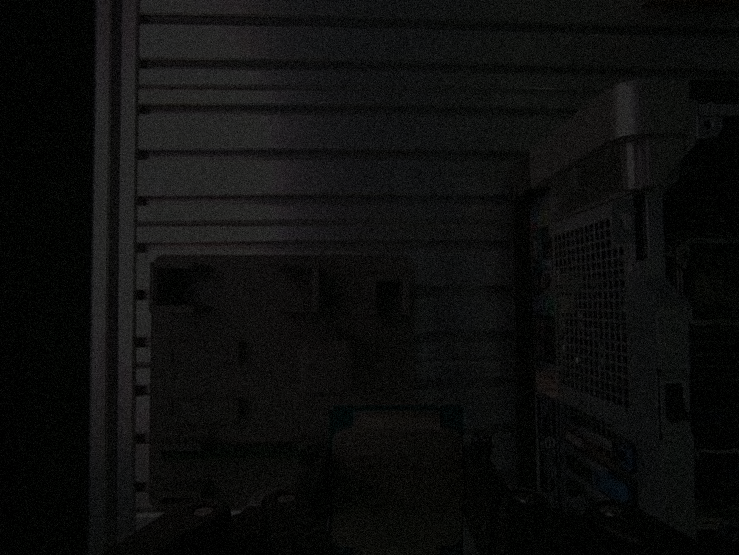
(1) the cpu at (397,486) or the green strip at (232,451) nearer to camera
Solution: The cpu.
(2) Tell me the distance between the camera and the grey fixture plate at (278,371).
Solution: Approximately 0.379 m.
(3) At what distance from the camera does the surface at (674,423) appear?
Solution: Approximately 0.229 m.
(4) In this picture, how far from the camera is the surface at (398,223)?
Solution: Approximately 0.398 m.
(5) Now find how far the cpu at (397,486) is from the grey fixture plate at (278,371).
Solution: Approximately 0.246 m.
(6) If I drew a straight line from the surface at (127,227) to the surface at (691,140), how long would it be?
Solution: Approximately 0.402 m.
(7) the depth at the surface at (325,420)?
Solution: Approximately 0.381 m.
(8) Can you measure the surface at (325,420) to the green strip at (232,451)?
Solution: Approximately 0.076 m.
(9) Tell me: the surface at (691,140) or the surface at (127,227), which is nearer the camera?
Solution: The surface at (691,140).
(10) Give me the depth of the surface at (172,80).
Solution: Approximately 0.393 m.
